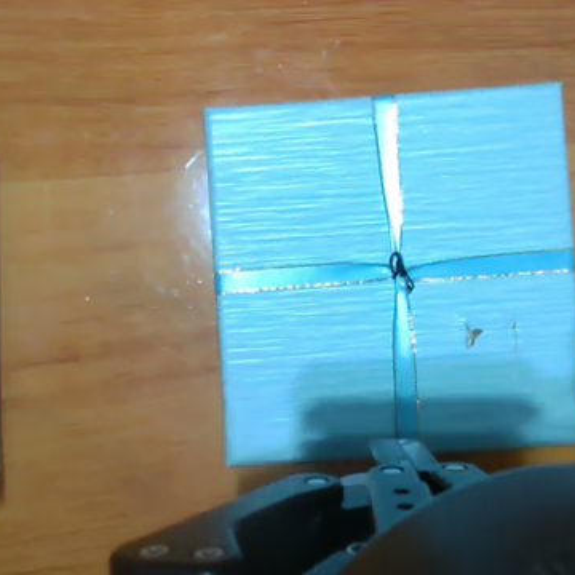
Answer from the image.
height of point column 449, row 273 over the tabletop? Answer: around 35 mm
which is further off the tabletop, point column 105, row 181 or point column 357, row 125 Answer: point column 357, row 125
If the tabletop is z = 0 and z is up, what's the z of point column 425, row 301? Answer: around 35 mm
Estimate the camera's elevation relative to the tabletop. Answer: around 312 mm
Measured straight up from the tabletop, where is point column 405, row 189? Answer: around 35 mm
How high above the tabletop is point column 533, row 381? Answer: around 35 mm
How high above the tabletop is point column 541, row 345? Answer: around 35 mm
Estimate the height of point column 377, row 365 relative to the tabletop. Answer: around 35 mm
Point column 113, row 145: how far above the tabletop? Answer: around 0 mm
